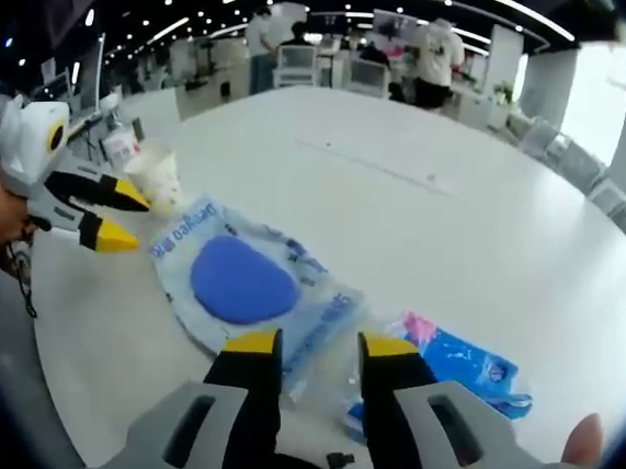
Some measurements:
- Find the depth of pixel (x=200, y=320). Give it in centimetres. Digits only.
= 16.4
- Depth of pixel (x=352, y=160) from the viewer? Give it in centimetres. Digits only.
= 37.8
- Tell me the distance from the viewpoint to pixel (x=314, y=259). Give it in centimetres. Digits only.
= 21.9
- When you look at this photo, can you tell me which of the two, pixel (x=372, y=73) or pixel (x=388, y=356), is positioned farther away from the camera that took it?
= pixel (x=372, y=73)
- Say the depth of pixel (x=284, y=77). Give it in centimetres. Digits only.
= 233.0
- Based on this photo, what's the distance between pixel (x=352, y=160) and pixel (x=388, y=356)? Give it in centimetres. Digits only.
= 34.8
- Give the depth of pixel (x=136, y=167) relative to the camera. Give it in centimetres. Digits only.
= 22.6
